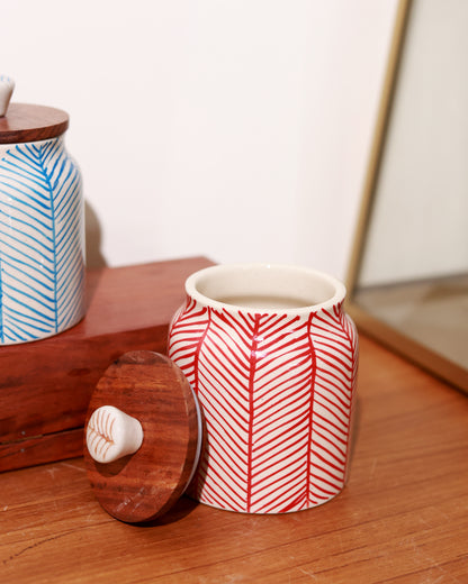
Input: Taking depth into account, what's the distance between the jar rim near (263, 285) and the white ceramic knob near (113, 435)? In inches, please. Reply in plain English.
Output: The direct distance between the jar rim near (263, 285) and the white ceramic knob near (113, 435) works out to 5.4 inches.
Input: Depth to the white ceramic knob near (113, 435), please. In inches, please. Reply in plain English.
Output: Relative to the camera, the white ceramic knob near (113, 435) sits at a depth of 22.0 inches.
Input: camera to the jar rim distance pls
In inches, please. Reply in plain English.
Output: The estimated depth of the jar rim from the camera is 25.2 inches.
